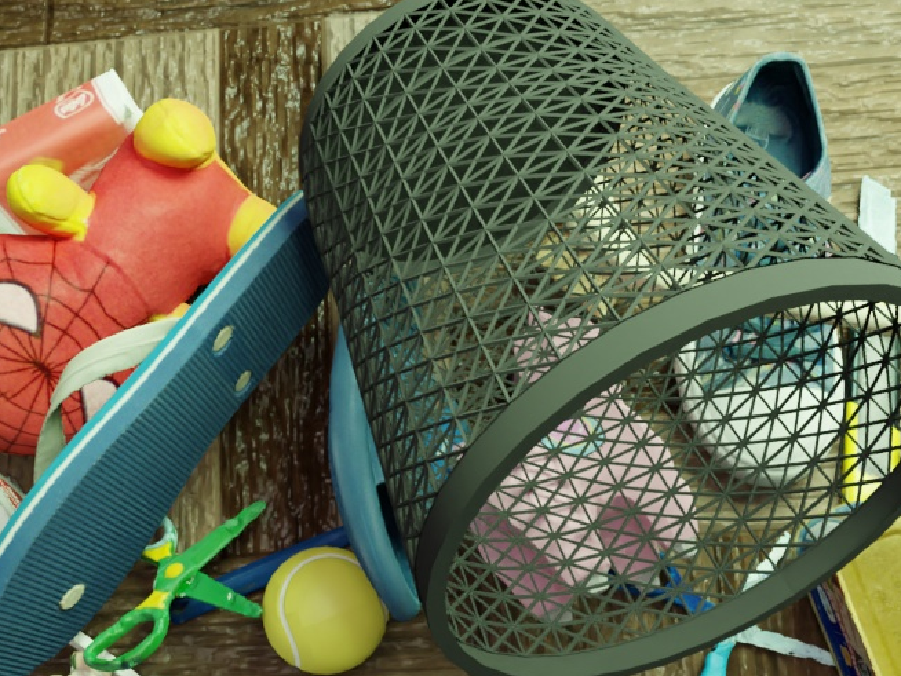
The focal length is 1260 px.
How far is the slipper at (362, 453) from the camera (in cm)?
64.3
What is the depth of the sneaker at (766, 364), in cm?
66.6
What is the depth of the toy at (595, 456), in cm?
64.4
